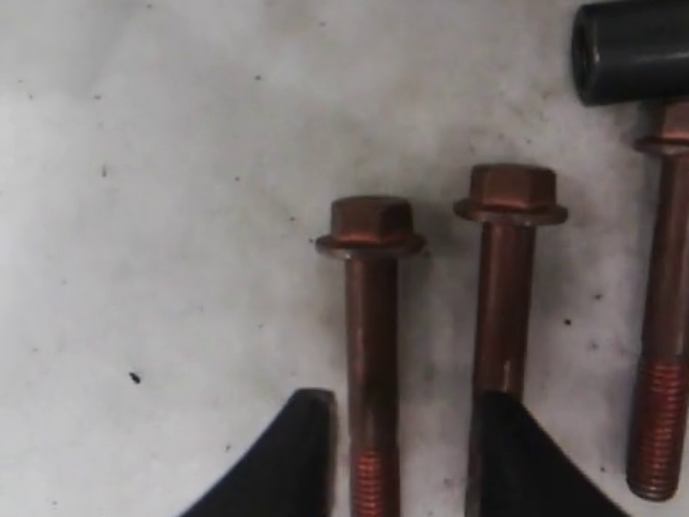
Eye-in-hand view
How far from the camera would you say point x=415, y=427 is?
about 14.4 centimetres
Find the distance between point x=116, y=43 and the camera.
about 14.1 centimetres
Work out how far point x=599, y=246 is from the camera's viewpoint.
about 13.5 centimetres
Depth estimate for point x=412, y=158, please.
about 13.7 centimetres
How far does point x=5, y=8 lie from the point of view of this shot?
about 14.2 centimetres
From this vantage point, how far off is point x=123, y=53?
about 14.1 centimetres
